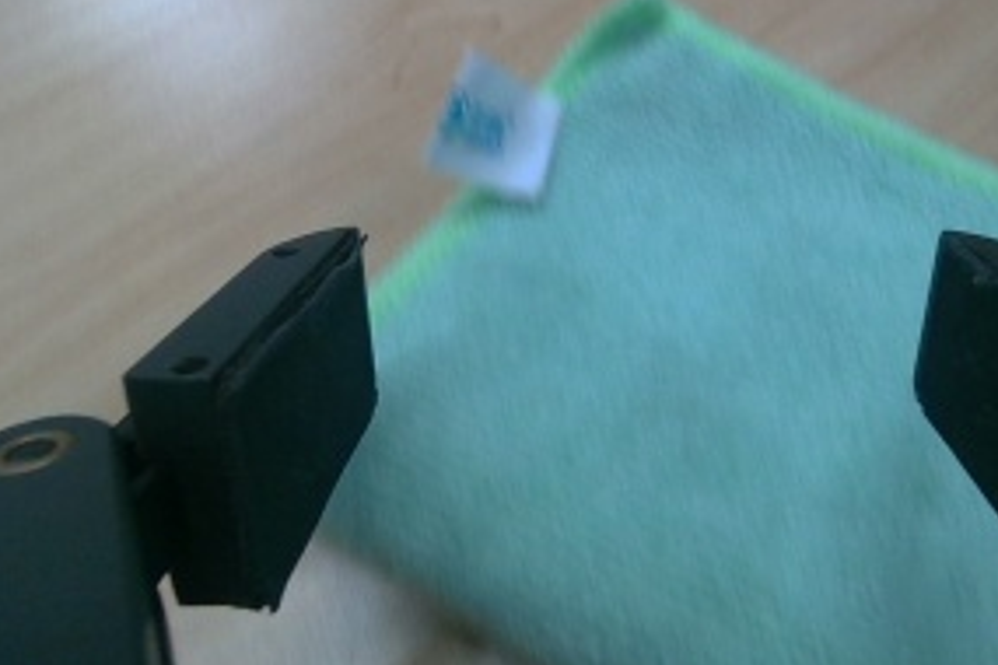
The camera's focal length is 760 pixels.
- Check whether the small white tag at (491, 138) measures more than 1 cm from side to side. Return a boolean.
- True
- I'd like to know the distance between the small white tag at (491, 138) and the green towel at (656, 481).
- 0.082 m
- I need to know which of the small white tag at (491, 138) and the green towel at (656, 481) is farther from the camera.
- The small white tag
